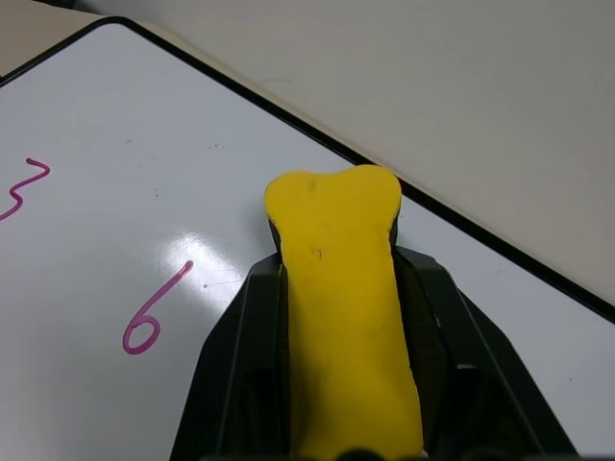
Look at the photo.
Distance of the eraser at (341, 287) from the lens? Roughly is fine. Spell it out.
Eighty-nine millimetres.

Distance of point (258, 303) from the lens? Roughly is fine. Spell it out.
Seventy-five millimetres.

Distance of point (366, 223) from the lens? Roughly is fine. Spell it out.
Ninety-nine millimetres.

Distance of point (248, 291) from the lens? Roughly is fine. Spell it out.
Seventy-nine millimetres.

